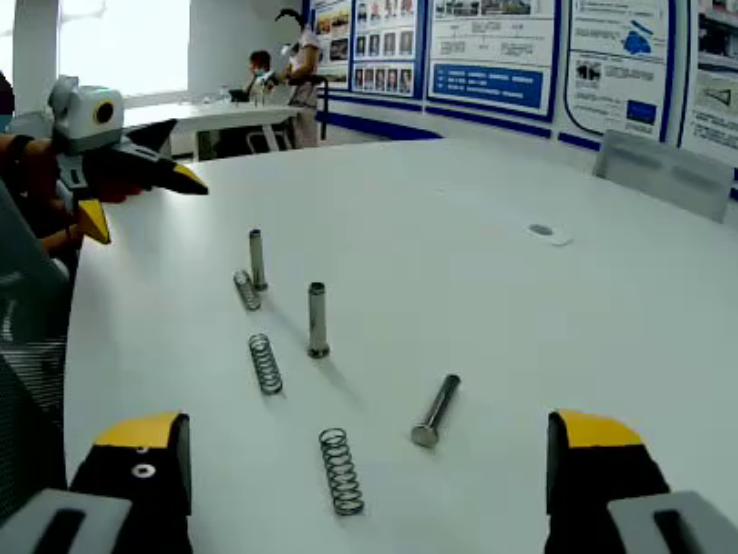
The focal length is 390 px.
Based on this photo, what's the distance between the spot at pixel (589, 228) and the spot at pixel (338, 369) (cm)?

About 48.9 cm, straight-line.

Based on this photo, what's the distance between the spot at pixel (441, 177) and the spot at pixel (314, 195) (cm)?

About 29.0 cm, straight-line.

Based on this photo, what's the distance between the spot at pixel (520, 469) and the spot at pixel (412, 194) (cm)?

About 52.5 cm, straight-line.

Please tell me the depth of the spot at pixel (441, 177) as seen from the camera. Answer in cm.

The depth is 76.0 cm.

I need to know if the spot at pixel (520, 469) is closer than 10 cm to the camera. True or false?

false

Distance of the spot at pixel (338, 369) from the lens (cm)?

That's 26.8 cm.

